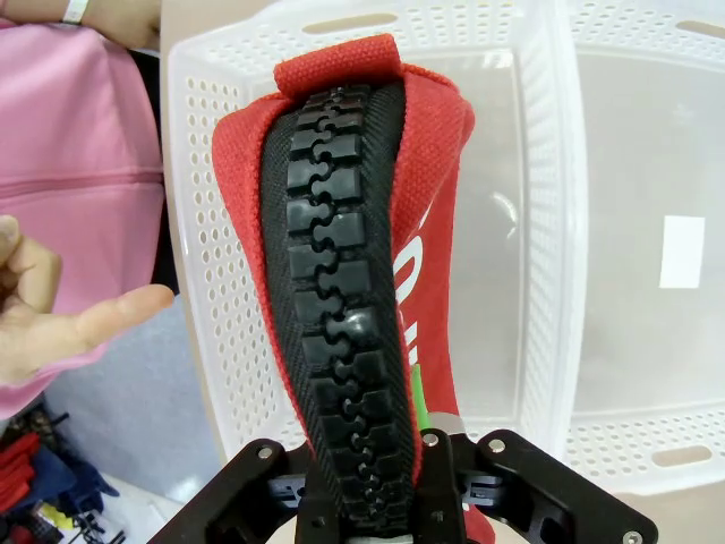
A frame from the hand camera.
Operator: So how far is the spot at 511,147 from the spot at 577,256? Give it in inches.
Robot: Somewhere around 3.7 inches.
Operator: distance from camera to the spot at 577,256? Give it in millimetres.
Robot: About 177 millimetres.
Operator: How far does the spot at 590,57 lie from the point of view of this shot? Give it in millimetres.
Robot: Somewhere near 209 millimetres.
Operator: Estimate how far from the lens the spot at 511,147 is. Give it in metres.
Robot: Approximately 0.239 metres.
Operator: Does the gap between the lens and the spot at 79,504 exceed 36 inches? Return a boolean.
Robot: True
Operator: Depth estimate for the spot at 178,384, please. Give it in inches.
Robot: The spot at 178,384 sits about 61.9 inches away.
